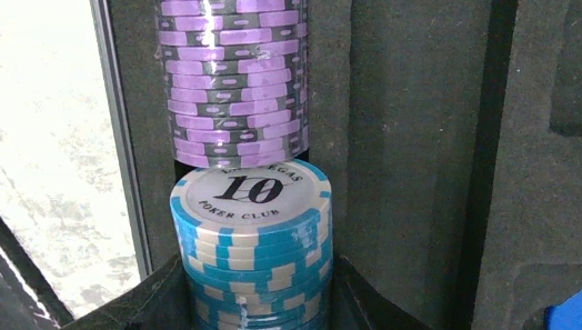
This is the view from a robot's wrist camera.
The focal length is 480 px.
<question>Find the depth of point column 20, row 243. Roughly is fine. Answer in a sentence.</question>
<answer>Along the camera's viewing axis, point column 20, row 243 is 22 centimeters out.</answer>
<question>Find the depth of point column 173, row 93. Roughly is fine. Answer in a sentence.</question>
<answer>Along the camera's viewing axis, point column 173, row 93 is 12 centimeters out.</answer>
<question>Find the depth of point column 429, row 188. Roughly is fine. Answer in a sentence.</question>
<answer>Along the camera's viewing axis, point column 429, row 188 is 16 centimeters out.</answer>
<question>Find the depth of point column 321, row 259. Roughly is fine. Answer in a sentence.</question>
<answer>Along the camera's viewing axis, point column 321, row 259 is 12 centimeters out.</answer>
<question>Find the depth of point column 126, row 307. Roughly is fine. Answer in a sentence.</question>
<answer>Along the camera's viewing axis, point column 126, row 307 is 10 centimeters out.</answer>
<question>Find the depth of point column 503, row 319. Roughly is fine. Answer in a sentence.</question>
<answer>Along the camera's viewing axis, point column 503, row 319 is 15 centimeters out.</answer>
